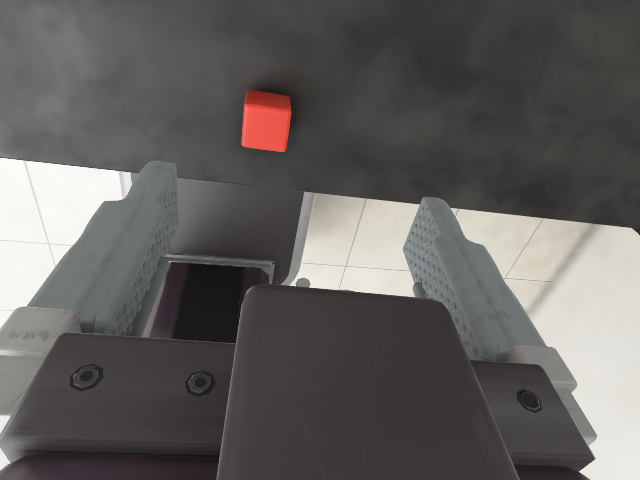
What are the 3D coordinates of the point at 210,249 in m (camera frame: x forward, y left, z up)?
(0.898, 0.253, -0.022)

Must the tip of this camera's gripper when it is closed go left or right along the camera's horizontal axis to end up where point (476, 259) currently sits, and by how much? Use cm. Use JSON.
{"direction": "right", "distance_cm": 5.8}

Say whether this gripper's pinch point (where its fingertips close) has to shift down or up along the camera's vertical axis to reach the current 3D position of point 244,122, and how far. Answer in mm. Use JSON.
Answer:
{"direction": "up", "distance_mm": 48}

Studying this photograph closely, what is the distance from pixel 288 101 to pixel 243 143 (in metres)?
0.033

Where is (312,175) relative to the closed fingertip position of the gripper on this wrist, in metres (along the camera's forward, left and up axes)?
(0.091, -0.003, 0.029)

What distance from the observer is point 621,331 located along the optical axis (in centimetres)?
118.1

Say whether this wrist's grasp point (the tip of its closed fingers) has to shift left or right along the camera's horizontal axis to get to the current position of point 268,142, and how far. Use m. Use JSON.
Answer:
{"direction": "left", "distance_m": 0.019}

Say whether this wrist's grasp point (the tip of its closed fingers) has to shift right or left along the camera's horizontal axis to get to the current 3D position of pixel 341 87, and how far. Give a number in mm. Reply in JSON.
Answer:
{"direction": "right", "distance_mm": 20}

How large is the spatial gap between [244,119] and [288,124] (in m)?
0.023

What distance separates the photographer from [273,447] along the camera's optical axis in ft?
0.125

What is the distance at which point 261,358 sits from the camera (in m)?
0.046

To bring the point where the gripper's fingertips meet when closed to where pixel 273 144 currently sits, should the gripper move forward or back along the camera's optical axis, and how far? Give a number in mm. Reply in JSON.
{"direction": "forward", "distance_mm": 50}

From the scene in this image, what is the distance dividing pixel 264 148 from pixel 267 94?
29mm

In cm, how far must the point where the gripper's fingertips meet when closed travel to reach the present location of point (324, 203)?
99.2

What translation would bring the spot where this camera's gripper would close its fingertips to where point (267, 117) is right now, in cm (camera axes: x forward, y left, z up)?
(4.1, 1.9, 5.0)

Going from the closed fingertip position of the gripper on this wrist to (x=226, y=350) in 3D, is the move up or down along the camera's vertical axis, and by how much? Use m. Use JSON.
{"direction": "down", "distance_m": 0.032}

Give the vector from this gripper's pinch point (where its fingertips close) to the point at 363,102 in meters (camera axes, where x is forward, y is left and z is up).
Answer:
(0.065, -0.033, 0.067)

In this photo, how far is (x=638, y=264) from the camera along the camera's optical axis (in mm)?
1148

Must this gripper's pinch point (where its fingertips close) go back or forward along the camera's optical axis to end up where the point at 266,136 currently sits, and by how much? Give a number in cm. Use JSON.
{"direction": "forward", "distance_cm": 4.7}

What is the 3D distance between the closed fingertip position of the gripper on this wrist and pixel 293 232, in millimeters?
736
